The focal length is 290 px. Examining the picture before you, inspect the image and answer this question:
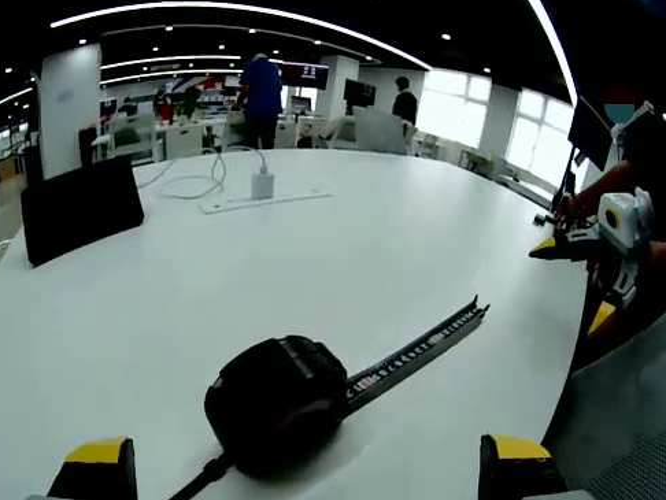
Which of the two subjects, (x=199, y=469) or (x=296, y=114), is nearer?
(x=199, y=469)

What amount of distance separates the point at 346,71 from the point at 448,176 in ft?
18.938

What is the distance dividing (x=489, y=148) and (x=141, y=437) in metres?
5.895

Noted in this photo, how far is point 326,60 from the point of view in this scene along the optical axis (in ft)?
18.627

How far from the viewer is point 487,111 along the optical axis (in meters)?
4.580

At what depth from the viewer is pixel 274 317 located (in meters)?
0.282

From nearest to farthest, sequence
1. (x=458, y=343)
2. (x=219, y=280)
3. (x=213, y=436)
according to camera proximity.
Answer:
(x=213, y=436), (x=458, y=343), (x=219, y=280)

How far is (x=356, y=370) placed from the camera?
23.7 centimetres

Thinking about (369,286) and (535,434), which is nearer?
(535,434)

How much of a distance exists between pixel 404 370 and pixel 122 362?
254 millimetres

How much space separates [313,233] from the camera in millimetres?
463

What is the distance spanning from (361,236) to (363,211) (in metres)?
0.127

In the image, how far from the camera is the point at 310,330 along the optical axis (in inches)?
10.72

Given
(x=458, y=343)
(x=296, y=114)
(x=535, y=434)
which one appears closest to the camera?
(x=535, y=434)

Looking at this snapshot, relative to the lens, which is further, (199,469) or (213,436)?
(213,436)

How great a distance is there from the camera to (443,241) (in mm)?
533

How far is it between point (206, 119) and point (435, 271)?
3509 mm

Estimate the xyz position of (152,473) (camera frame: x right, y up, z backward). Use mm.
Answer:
(-121, -142, -122)

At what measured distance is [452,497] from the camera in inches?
5.41

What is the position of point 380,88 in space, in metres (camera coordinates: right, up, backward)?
(1.149, 3.980, -6.278)

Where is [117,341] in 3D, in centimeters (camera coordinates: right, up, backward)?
(-20.6, -7.8, -21.3)

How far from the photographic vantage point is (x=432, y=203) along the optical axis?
2.487 feet

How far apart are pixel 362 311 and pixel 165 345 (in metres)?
0.206
